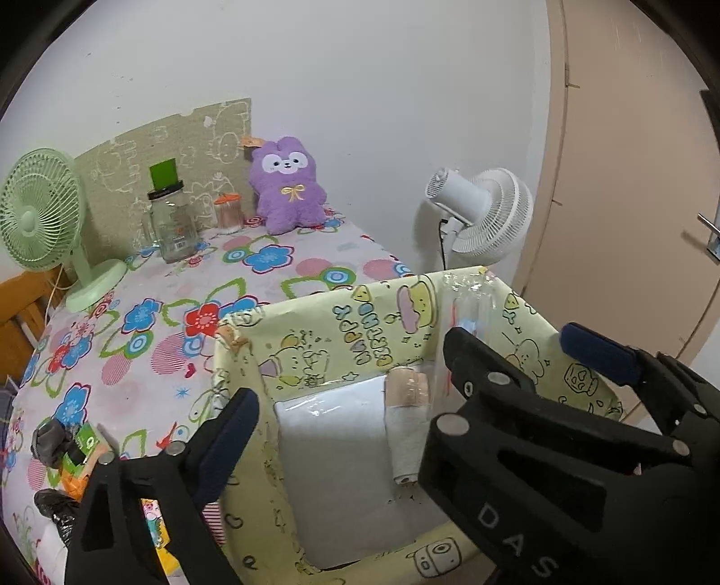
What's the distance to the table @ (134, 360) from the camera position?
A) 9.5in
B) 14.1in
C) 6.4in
A

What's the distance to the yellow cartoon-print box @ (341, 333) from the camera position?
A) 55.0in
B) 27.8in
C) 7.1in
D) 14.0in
C

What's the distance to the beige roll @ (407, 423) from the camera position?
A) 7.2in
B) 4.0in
A

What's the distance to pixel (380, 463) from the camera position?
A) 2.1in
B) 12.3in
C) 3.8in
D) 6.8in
D

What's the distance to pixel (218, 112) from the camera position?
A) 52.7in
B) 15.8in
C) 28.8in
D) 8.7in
B

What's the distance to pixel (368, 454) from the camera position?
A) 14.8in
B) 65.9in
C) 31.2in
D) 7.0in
D

